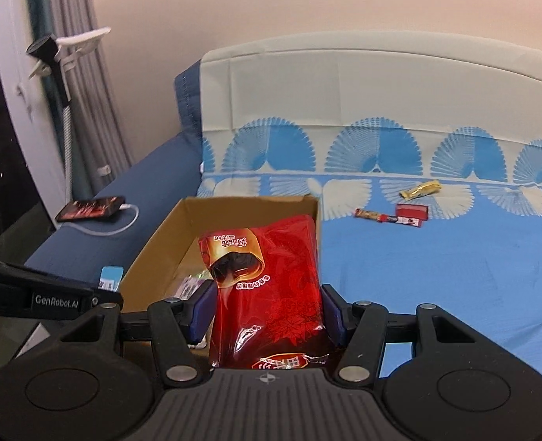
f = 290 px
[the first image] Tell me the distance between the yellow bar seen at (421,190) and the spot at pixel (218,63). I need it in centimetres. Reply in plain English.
Straight-line distance, the yellow bar seen at (421,190) to the spot at pixel (218,63): 66.5 centimeters.
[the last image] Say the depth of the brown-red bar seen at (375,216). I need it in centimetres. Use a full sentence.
The depth of the brown-red bar seen at (375,216) is 65.3 centimeters.
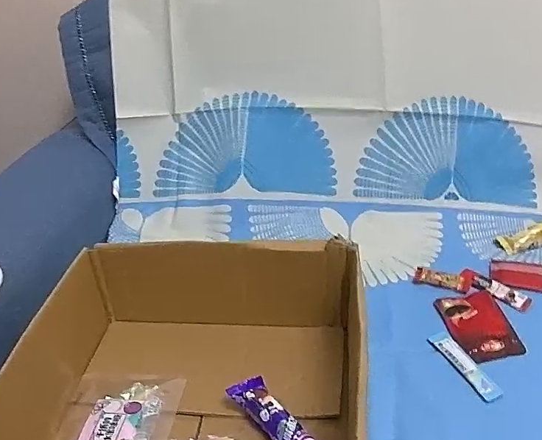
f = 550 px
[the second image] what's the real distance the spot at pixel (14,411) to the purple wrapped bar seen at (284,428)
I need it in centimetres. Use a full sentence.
The actual distance between the spot at pixel (14,411) and the purple wrapped bar seen at (284,428) is close to 22.4 centimeters.
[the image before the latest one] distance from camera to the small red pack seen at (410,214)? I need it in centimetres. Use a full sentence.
The image puts the small red pack seen at (410,214) at a depth of 63.9 centimeters.
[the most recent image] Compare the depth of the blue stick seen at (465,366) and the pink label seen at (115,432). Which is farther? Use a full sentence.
When the blue stick seen at (465,366) and the pink label seen at (115,432) are compared by camera distance, the farther is the blue stick.
